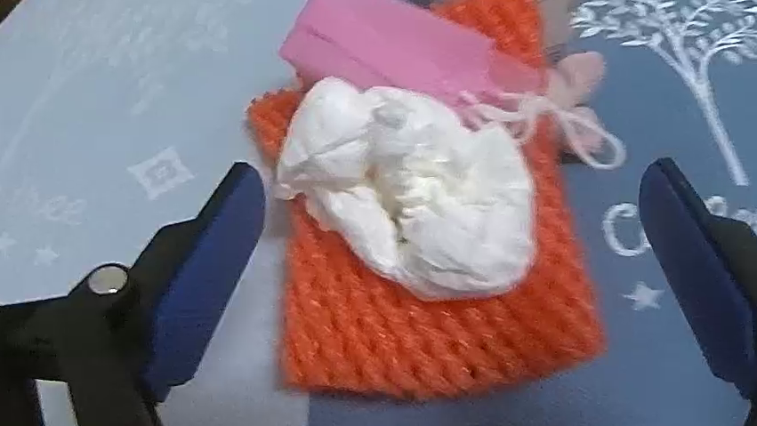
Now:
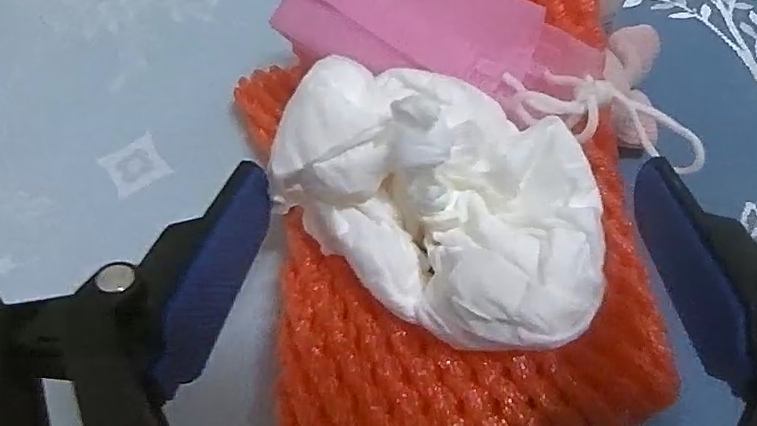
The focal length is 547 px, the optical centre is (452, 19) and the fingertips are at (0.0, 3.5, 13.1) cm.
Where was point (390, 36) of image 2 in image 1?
[374, 63]
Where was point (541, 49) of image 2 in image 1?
[492, 71]
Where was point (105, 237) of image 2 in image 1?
[135, 230]
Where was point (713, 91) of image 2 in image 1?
[657, 107]
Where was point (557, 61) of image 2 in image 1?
[505, 81]
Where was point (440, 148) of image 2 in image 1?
[407, 143]
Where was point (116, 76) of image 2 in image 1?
[137, 100]
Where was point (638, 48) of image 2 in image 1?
[583, 71]
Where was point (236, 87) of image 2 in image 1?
[249, 107]
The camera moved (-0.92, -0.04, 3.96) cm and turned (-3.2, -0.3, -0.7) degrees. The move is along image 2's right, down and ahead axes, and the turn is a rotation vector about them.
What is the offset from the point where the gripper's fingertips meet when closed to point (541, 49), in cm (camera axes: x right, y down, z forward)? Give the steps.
Same point in image 1: (492, 71)
Lens distortion: small
With the camera's turn undone = (492, 71) rotated by (3.2, 0.3, 0.7) degrees = (494, 41)
Disparity in x = 494 - 541 = -47 px
Pixels from centre = 494 - 452 = 42 px
Depth = (focal length × move right - pixels from centre × move ahead) / disparity = (547 × (-0.92) - 42 × 3.96) / (-47) = (-503.24 - 166.32) / (-47) = -669.56 / (-47) = 14.2 cm
Right of the camera = (x - centre x) × depth / focal length = (541 - 452) × 14.2 / 547 = 2.3 cm
Down from the camera = (y - centre y) × depth / focal length = (49 - 19) × 14.2 / 547 = 0.8 cm
From the fingertips = (right, down, depth) - fingertips = (2.3, 0.8, 14.2) - (0.0, 3.5, 13.1) = (2.3, -2.7, 1.1) cm
If I closed now, would that point be between the fingertips? no
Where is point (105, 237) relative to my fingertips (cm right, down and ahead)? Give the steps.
Same point in image 1: (135, 230)
Lens distortion: noticeable, but triangulation still works here
With the camera's turn undone = (135, 230) rotated by (3.2, 0.3, 0.7) degrees = (143, 191)
Disparity in y = 191 - 237 = -46 px
Pixels from centre = 191 - 19 = 172 px
Depth = (focal length × move down - pixels from centre × move ahead) / disparity = (547 × (-0.04) - 172 × 3.96) / (-46) = (-21.88 - 681.12) / (-46) = -703 / (-46) = 15.3 cm
Right of the camera ≈ -12.2 cm
Down from the camera ≈ 7.7 cm
From the fingertips = (right, down, depth) - fingertips = (-12.2, 7.7, 15.3) - (0.0, 3.5, 13.1) = (-12.2, 4.2, 2.2) cm
If I closed now, would that point be between the fingertips? no
